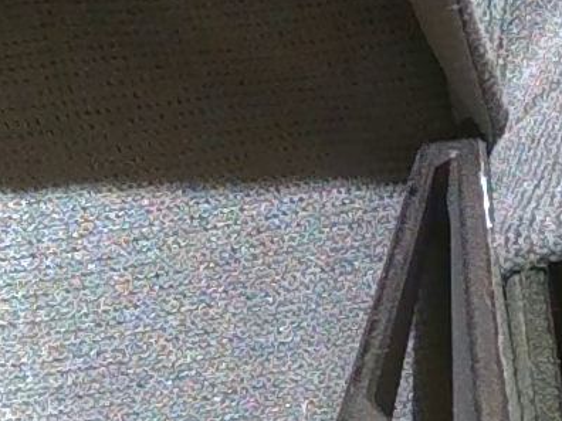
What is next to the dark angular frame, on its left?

A pale, textured fabric-like surface

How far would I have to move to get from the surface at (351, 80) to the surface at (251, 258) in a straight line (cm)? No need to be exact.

The real-world distance between the surface at (351, 80) and the surface at (251, 258) is approximately 4 cm.

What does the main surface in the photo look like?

It is a pale grey, textured surface that looks like woven or knitted fabric, partly in shade.

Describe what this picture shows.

A close view of a textured grey fabric-like surface, with a dark shaded area across the top and a dark, narrow angular frame at the lower right.

